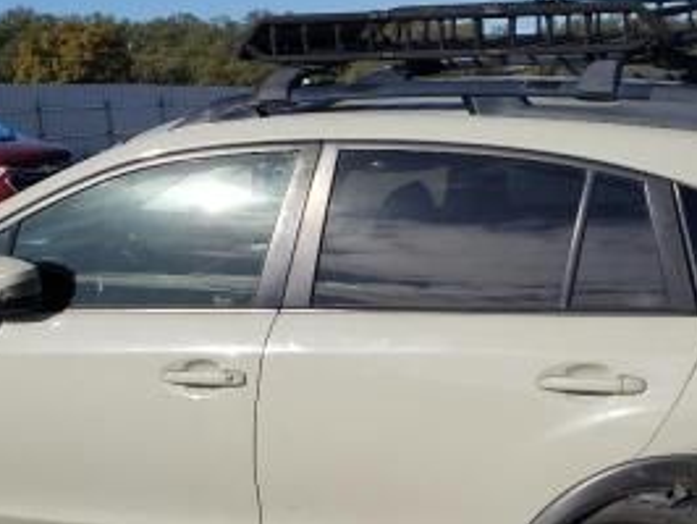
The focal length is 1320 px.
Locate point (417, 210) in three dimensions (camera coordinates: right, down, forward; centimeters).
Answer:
(19, -14, 364)

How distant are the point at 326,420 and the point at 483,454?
0.45 metres

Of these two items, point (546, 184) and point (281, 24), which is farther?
point (281, 24)

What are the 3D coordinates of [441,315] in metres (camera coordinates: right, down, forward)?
(0.25, 0.14, 3.49)

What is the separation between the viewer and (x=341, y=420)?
138 inches

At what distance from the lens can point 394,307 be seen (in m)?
3.55

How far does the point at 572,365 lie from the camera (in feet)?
10.8

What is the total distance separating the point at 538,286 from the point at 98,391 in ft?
4.29

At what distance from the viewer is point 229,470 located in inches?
145

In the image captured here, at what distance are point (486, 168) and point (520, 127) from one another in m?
0.14

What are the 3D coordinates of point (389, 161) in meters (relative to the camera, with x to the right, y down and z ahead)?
(0.11, -0.27, 3.69)

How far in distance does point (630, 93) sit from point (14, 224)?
1.88m

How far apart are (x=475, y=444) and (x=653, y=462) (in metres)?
0.45

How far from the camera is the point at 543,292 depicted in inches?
135

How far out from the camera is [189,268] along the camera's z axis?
3.85 meters

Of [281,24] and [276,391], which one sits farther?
[281,24]

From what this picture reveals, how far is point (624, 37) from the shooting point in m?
3.90

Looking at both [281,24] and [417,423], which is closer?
[417,423]

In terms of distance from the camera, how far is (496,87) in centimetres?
402

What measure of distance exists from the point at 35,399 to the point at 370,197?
117 centimetres

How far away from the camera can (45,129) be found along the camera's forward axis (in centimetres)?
3446
